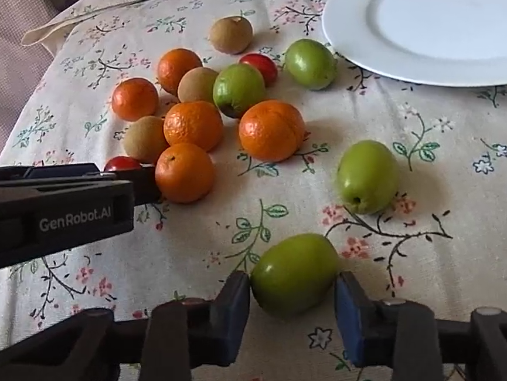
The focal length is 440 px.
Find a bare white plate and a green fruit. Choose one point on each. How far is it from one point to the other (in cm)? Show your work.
Bare white plate: pixel (465, 14), depth: about 26.4 cm
Green fruit: pixel (296, 275), depth: about 13.7 cm
Offset across the image: about 18.4 cm
Depth offset = 26.4 - 13.7 = 12.7 cm
Total distance = sqrt(offset across the image^2 + depth offset^2) = sqrt(18.4^2 + 12.7^2) = 22.4 cm
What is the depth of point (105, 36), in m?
0.389
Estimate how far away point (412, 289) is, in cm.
16.2
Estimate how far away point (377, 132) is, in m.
0.218
